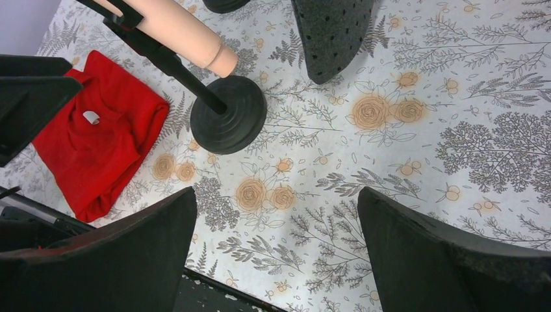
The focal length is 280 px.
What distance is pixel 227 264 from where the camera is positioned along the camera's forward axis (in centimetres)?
33.1

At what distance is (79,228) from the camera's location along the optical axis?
0.425 m

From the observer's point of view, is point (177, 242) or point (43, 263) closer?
point (43, 263)

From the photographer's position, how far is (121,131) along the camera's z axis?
405 millimetres

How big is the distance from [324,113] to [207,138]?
154 millimetres

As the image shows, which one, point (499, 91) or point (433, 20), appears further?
point (433, 20)

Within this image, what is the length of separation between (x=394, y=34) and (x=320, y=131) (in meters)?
0.150

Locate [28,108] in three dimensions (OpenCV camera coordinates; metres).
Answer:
(-0.197, -0.040, 0.219)

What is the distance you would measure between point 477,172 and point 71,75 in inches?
24.18

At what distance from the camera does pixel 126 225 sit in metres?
0.093

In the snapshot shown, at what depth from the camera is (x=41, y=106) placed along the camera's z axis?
22.4cm

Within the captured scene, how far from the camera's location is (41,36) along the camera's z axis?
0.656m

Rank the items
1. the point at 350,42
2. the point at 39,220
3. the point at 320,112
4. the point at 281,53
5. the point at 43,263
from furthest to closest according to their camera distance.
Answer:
the point at 39,220 → the point at 281,53 → the point at 320,112 → the point at 350,42 → the point at 43,263

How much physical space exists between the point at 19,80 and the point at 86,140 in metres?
0.251

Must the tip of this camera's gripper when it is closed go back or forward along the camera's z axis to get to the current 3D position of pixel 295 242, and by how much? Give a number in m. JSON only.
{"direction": "forward", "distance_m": 0.162}

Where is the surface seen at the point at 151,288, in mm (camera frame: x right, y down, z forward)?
(-44, 45, 97)

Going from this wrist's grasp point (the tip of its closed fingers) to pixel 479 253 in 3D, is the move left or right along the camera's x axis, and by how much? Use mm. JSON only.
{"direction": "right", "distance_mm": 46}

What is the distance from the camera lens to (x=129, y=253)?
8.3 cm

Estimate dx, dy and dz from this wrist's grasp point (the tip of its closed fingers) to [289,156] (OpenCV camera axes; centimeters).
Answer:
(1.4, -2.1, 19.3)

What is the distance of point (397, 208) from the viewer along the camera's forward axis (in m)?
0.108

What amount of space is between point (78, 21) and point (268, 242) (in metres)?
0.629

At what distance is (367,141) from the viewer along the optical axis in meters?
0.315

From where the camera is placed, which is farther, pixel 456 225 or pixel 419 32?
pixel 419 32

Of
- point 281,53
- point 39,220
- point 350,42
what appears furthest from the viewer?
point 39,220

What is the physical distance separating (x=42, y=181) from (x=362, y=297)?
0.548 m

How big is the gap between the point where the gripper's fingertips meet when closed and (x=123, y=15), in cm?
16.2

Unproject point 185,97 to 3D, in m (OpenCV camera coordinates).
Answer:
(-0.141, -0.093, 0.427)
